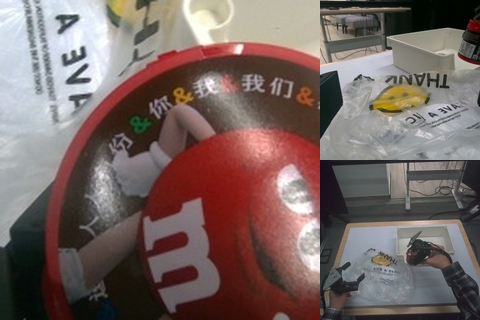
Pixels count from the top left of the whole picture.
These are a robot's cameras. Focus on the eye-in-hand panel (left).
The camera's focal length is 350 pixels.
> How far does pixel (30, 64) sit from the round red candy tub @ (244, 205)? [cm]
~19.2 centimetres
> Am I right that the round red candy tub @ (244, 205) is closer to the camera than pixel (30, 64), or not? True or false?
True
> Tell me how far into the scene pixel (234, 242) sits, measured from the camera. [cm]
~5.1 centimetres
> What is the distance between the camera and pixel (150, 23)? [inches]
~6.8 inches
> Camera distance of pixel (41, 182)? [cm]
~16.4 centimetres
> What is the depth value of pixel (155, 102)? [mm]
~56 millimetres
